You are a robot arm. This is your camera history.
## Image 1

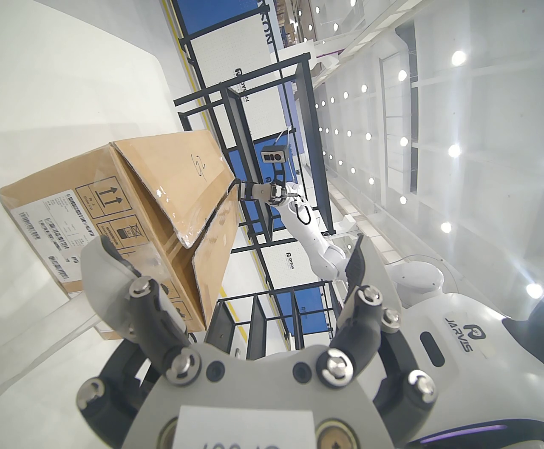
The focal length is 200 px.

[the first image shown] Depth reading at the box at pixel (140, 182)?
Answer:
0.188 m
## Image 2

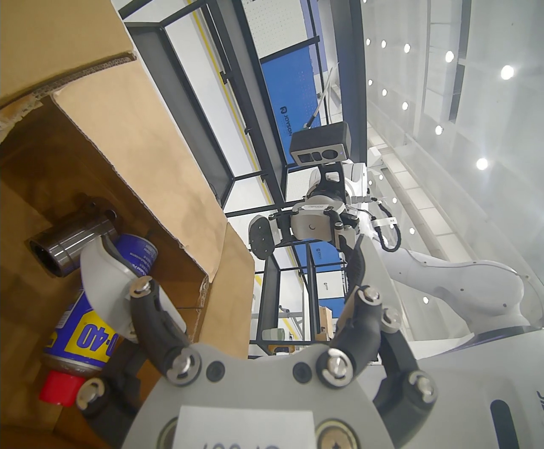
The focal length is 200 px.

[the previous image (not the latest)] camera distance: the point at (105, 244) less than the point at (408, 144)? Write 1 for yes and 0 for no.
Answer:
1
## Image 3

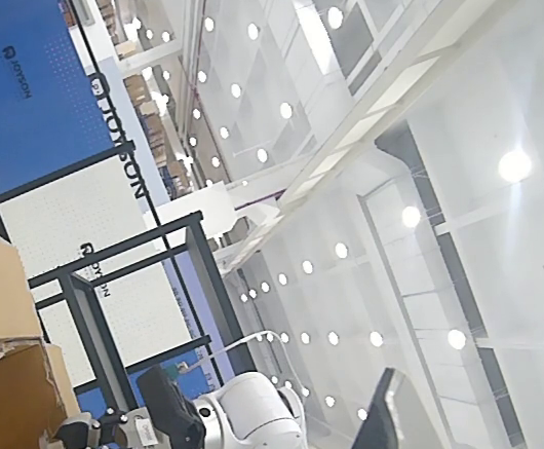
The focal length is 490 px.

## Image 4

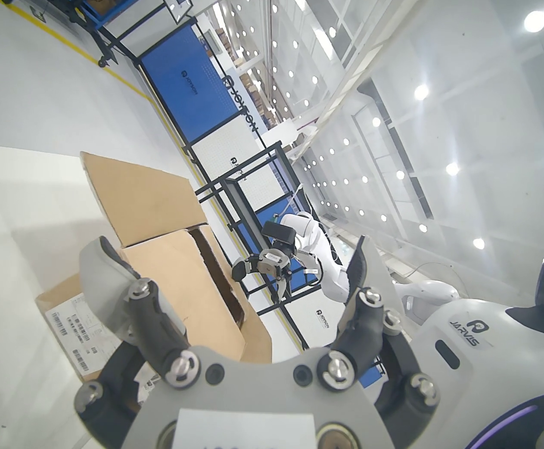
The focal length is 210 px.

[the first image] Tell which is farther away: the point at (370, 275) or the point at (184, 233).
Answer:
the point at (184, 233)
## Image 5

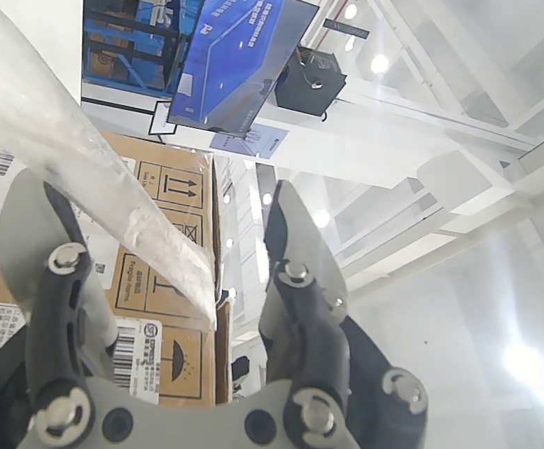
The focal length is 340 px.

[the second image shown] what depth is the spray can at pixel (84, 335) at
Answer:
0.188 m
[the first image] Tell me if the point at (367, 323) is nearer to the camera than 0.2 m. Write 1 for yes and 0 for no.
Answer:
1
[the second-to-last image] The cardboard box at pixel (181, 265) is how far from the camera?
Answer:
0.314 m
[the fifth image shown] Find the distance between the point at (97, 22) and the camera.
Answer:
2.477 m
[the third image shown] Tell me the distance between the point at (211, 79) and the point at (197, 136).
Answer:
0.670 m
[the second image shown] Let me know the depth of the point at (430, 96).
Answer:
3.937 m
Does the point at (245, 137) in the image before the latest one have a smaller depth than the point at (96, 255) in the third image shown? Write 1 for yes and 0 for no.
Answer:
0
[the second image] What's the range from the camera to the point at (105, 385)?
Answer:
0.066 m
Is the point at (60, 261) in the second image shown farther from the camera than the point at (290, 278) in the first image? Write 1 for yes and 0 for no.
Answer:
0
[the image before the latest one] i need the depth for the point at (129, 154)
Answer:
1.772 m
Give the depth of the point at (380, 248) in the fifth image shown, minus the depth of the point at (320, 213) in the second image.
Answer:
4.484 m
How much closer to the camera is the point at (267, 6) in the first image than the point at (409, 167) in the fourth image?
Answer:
2.566 m
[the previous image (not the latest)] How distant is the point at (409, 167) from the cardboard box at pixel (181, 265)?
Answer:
5.711 m
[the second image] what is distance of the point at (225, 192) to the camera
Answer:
1.178 m
